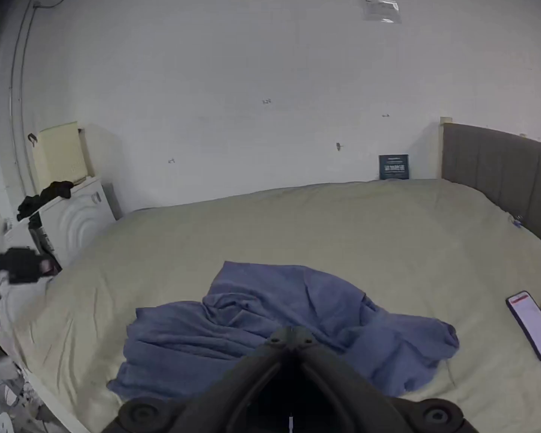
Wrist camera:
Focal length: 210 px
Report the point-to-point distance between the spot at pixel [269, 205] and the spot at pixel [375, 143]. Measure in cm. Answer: 66.3cm
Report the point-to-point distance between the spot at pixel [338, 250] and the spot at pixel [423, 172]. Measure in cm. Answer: 92.1cm
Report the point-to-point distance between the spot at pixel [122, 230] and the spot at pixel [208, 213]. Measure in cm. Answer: 54.8cm
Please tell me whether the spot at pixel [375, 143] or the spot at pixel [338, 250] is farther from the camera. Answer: the spot at pixel [375, 143]
